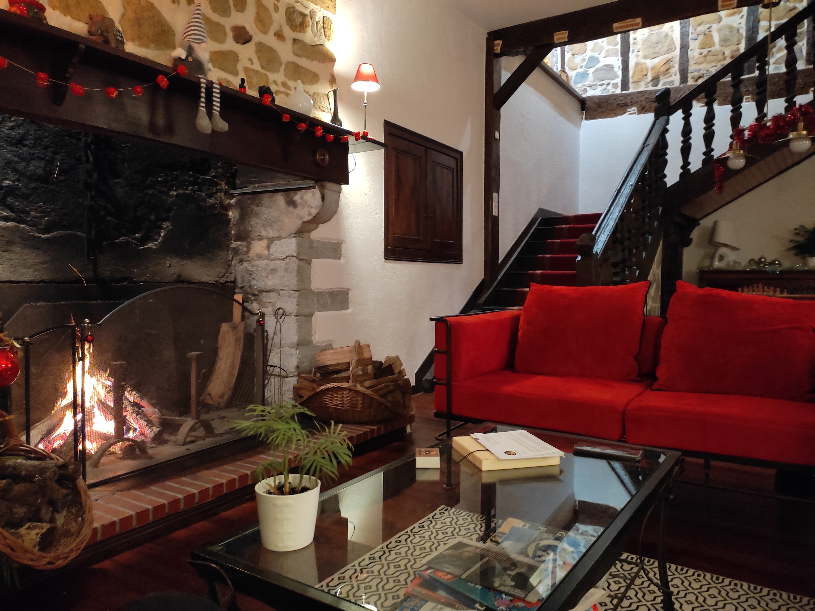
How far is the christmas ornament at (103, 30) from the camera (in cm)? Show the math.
Opposite edges: (88, 25), (124, 39)
Actual span ≈ 15.3 cm
Span in the image = √((124 − 88)² + (39 − 25)²) = 39 px
Focal length ≈ 610 px
Distance = focal length × actual span / span in the image = 610 × 15.3 / 39 = 239.3 cm
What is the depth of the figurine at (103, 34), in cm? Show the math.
Opposite edges: (88, 24), (124, 38)
Actual span ≈ 15.2 cm
Span in the image = √((124 − 88)² + (38 − 24)²) = 39 px
Distance = focal length × actual span / span in the image = 610 × 15.2 / 39 = 237.7 cm
